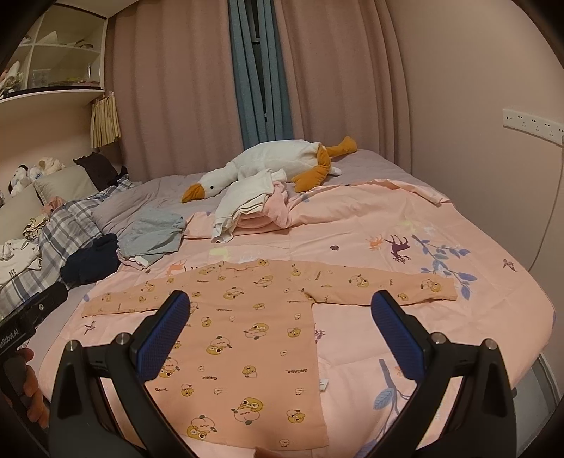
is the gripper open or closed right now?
it's open

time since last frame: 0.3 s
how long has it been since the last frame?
0.3 seconds

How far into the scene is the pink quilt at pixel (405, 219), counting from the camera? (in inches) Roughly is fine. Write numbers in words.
Twenty-six inches.

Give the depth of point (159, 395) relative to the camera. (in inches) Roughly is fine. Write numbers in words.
Ten inches.

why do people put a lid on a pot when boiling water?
it keeps the heat in so the water boils faster.

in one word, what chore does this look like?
folding

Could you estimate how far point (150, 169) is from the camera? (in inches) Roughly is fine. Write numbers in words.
Fifty-seven inches.

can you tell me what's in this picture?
two black gripper jaws reach over a bed where an orange long-sleeved top with a duck-like print is spread out, with a big plush goose, some loose clothes and curtains behind it.

